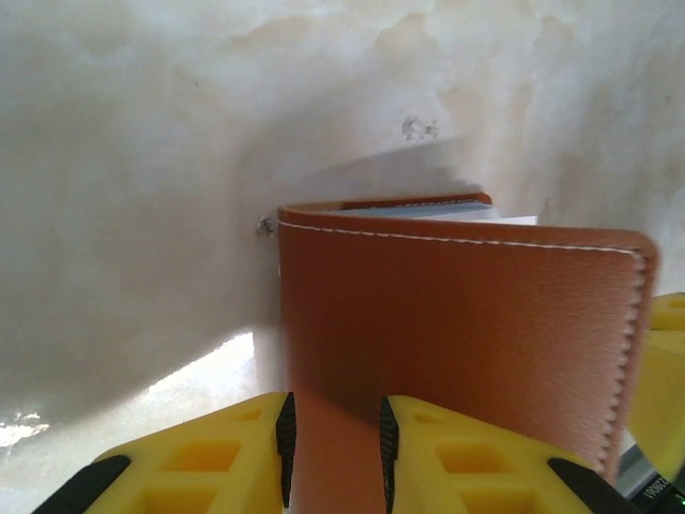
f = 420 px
The distance from the camera to point (432, 32) exceeds that to point (58, 33) by 4.2 cm.
The real-world distance between point (508, 199) and point (160, 161) is approximately 11.9 cm.
The segment joining point (588, 218) and point (604, 254) has a length of 13.1 cm.
Looking through the camera, point (604, 254) is about 7.1 cm away.
As for point (508, 199) and point (160, 161), the farther away is point (508, 199).
From the viewpoint of this photo, point (588, 218) is 18.3 cm away.
From where the picture was taken, point (557, 299) is about 7.7 cm away.
